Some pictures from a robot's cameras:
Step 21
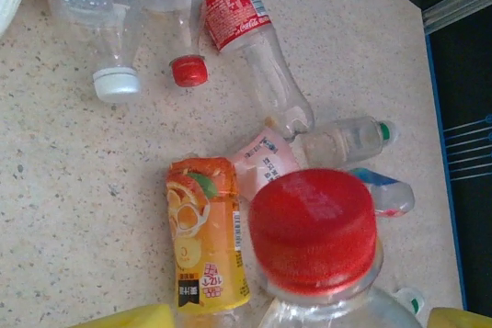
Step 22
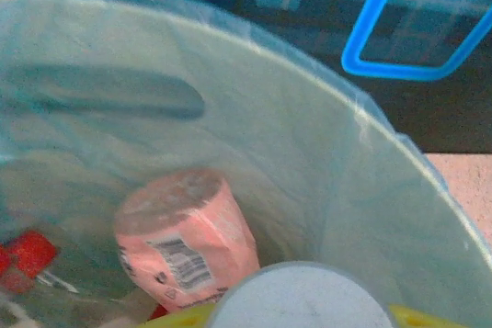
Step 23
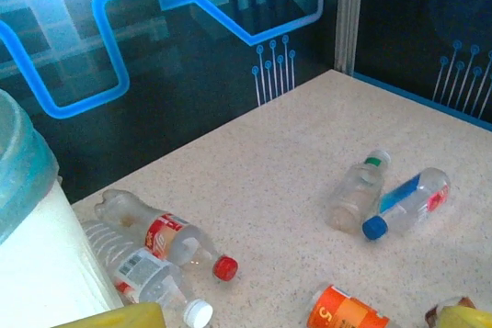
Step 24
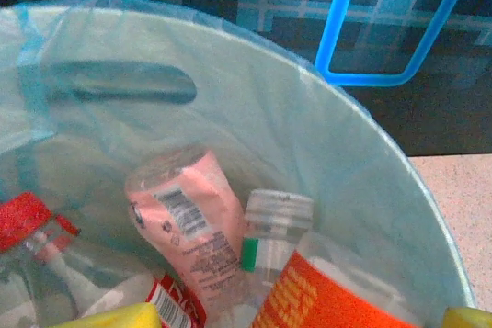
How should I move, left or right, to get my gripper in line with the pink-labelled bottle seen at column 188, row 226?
left
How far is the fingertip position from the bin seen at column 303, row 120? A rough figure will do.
about 115 mm
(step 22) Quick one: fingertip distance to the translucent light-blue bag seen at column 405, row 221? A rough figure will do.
about 55 mm
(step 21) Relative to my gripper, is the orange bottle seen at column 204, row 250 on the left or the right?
left
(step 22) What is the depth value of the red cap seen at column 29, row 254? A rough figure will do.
about 203 mm
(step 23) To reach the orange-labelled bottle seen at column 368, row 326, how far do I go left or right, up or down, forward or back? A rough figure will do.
right by 73 mm, down by 222 mm, forward by 204 mm
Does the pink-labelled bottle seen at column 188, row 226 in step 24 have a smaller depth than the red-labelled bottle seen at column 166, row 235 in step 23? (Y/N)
Y
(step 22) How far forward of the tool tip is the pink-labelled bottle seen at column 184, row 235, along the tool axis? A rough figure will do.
about 66 mm
